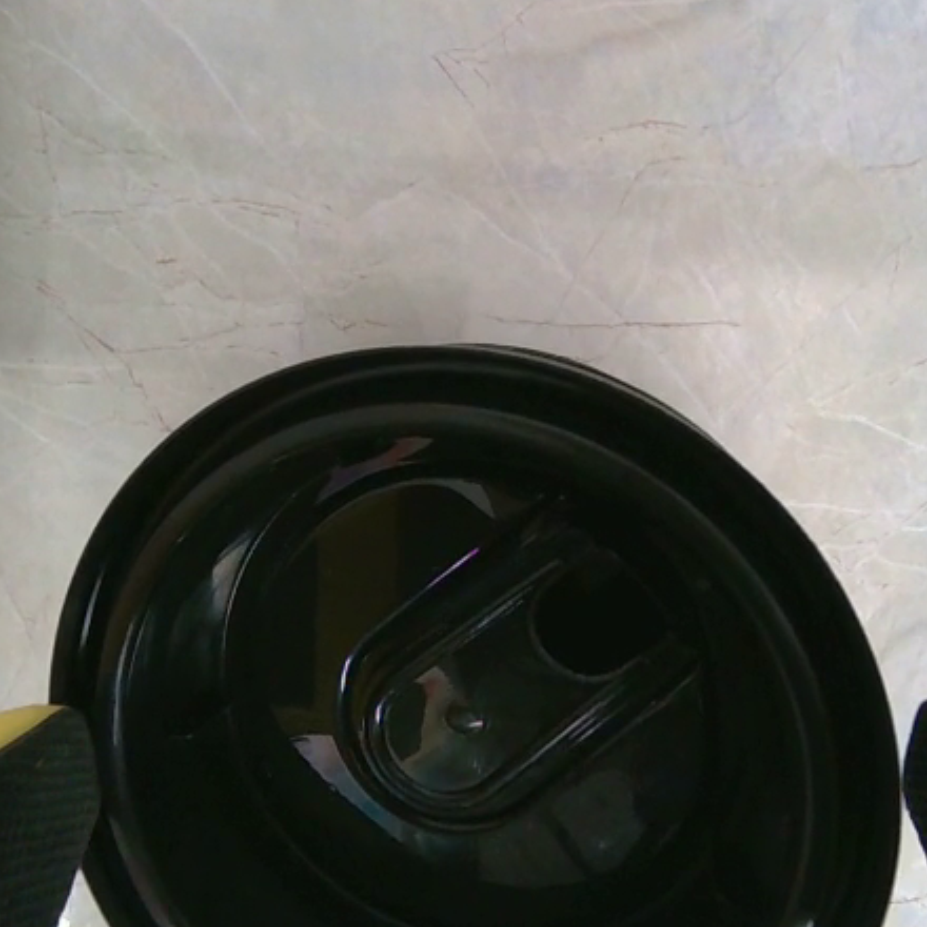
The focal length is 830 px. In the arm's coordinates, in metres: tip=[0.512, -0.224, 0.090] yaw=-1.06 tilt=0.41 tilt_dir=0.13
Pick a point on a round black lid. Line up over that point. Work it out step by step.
Round black lid: at (464, 664)
Where the gripper would land: (483, 703)
Offset right in the picture ≈ -0.002 m
Offset up in the picture ≈ 0.005 m
Picture right, in the arm's axes = (cos(yaw), sin(yaw)) = (cos(-1.06), sin(-1.06)) = (0.489, -0.872)
Picture up, in the arm's axes = (-sin(yaw), cos(yaw)) = (0.872, 0.489)
Move = offset right × picture right + offset up × picture up = -0.002 × (0.489, -0.872) + 0.005 × (0.872, 0.489) = (0.003, 0.004) m
New position = tip + move = (0.512, -0.224) + (0.003, 0.004) = (0.515, -0.220) m
Length of the move = √(0.003² + 0.004²) = 0.005 m
Already lined up (within 0.02 m)? 0.005 < 0.02, so yes
